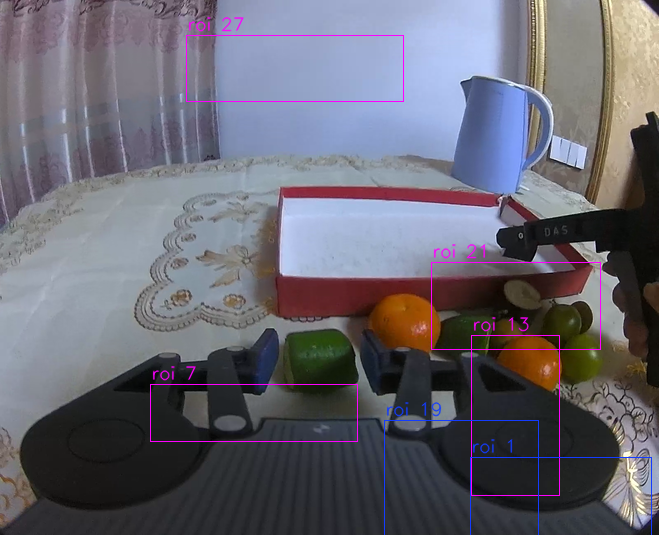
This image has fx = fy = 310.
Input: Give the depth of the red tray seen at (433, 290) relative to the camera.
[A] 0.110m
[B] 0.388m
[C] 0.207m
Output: C
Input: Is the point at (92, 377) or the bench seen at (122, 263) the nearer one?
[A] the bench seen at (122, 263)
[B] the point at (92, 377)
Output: B
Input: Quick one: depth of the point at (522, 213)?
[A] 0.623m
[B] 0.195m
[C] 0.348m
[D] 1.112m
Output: C
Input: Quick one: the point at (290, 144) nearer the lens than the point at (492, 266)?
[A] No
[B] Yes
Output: A
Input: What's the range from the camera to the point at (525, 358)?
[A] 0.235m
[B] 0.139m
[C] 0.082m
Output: B
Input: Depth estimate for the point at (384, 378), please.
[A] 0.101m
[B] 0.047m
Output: A
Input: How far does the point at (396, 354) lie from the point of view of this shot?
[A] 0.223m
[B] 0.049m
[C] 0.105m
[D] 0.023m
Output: C
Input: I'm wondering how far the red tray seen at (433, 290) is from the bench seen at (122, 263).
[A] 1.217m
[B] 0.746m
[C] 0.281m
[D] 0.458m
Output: C
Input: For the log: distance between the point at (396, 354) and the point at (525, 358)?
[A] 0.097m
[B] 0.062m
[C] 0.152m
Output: A
